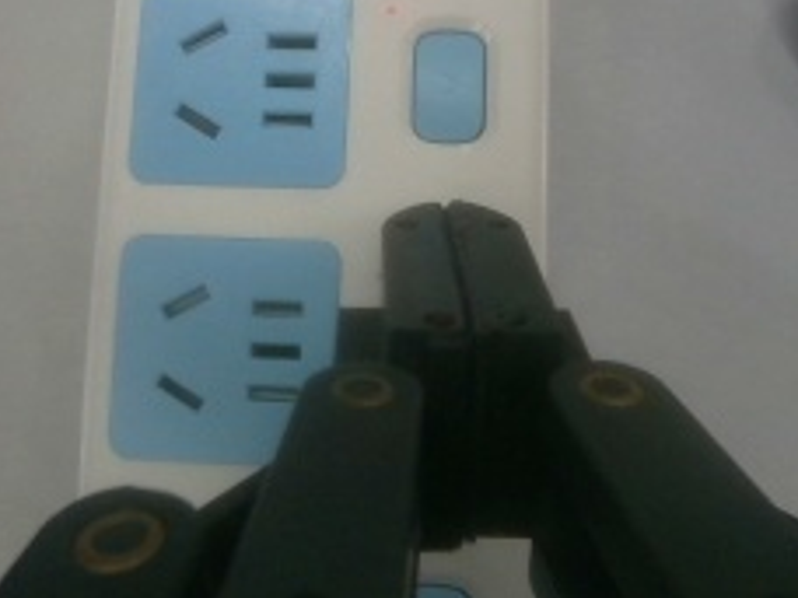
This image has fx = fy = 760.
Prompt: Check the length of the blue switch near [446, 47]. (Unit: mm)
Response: about 17 millimetres

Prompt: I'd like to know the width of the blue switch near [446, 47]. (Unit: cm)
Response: about 1.1 centimetres

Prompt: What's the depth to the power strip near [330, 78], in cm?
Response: about 12.0 centimetres

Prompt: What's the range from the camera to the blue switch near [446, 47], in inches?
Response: about 4.7 inches

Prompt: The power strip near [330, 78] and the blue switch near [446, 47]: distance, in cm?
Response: about 1.9 centimetres

